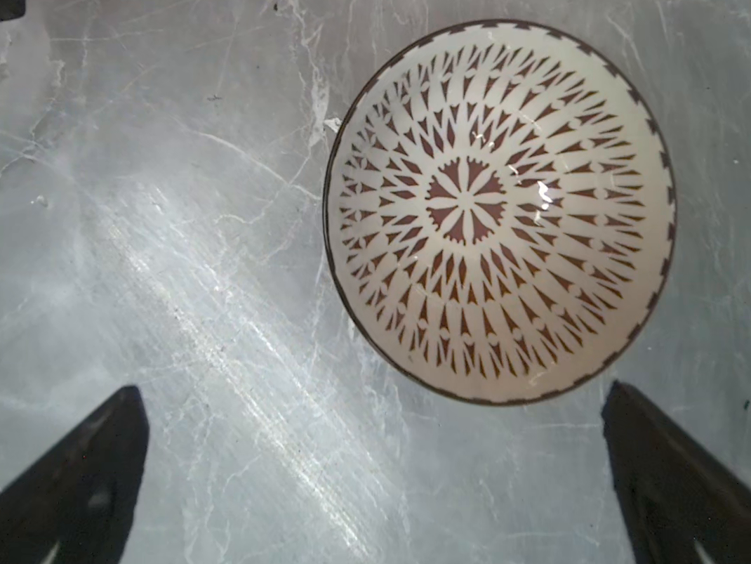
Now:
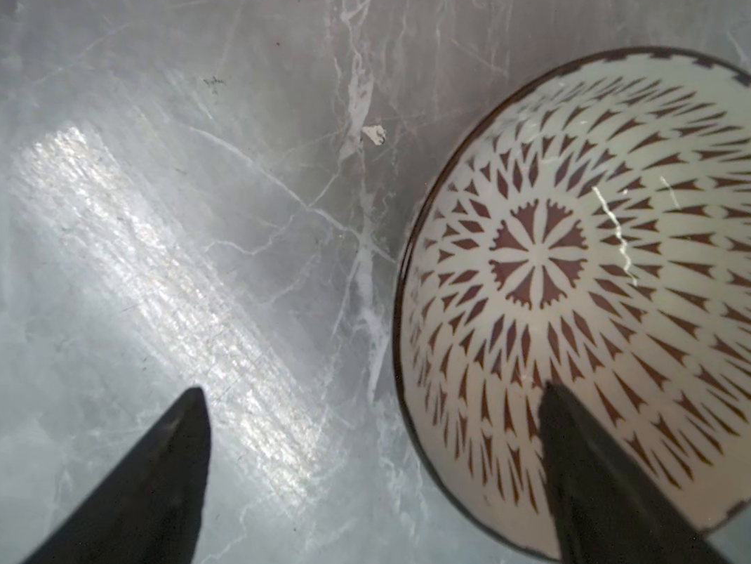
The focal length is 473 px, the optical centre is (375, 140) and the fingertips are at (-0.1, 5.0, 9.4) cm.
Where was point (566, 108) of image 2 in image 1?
[457, 78]
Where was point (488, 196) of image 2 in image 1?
[417, 156]
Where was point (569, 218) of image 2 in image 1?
[487, 170]
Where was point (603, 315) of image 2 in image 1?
[523, 244]
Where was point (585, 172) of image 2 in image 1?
[491, 131]
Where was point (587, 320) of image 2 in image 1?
[512, 250]
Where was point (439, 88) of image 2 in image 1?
[378, 86]
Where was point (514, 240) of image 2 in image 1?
[445, 191]
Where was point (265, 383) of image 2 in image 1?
[267, 325]
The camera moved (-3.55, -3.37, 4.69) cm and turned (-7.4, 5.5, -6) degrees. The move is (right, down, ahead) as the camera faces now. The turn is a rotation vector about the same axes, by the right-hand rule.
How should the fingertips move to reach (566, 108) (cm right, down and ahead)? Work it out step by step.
In image 1: (457, 78)
Lens distortion: small
Corrected for the turn = (457, 78) rotated by (7.4, -5.5, 6) degrees = (422, 22)
Parallax in x = 422 - 566 = -144 px
Pixels from centre = 422 - 375 = 47 px
Depth = (focal length · move right - pixels from centre · move ahead) / parallax = (473 · (-3.55) - 47 · 4.69) / (-144) = (-1679.15 - 220.43) / (-144) = -1899.58 / (-144) = 13.2 cm
Right of the camera = (x - centre x) · depth / focal length = (566 - 375) · 13.2 / 473 = 5.3 cm
Down from the camera = (y - centre y) · depth / focal length = (108 - 140) · 13.2 / 473 = -0.9 cm
From the fingertips = (right, down, depth) - fingertips = (5.3, -0.9, 13.2) - (-0.1, 5.0, 9.4) = (5.4, -5.9, 3.8) cm
If I closed now, would that point be between the fingertips? no
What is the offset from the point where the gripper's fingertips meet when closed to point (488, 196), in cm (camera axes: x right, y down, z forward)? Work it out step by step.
In image 1: (417, 156)
Lens distortion: small
Corrected for the turn = (417, 156) rotated by (7.4, -5.5, 6) degrees = (373, 97)
Parallax in x = 373 - 488 = -115 px
Pixels from centre = 373 - 375 = -2 px
Depth = (focal length · move right - pixels from centre · move ahead) / parallax = (473 · (-3.55) - (-2) · 4.69) / (-115) = (-1679.15 - (-9.38)) / (-115) = -1669.77 / (-115) = 14.5 cm
Right of the camera = (x - centre x) · depth / focal length = (488 - 375) · 14.5 / 473 = 3.5 cm
Down from the camera = (y - centre y) · depth / focal length = (196 - 140) · 14.5 / 473 = 1.7 cm
From the fingertips = (right, down, depth) - fingertips = (3.5, 1.7, 14.5) - (-0.1, 5.0, 9.4) = (3.6, -3.3, 5.1) cm
If I closed now, would that point be between the fingertips? no
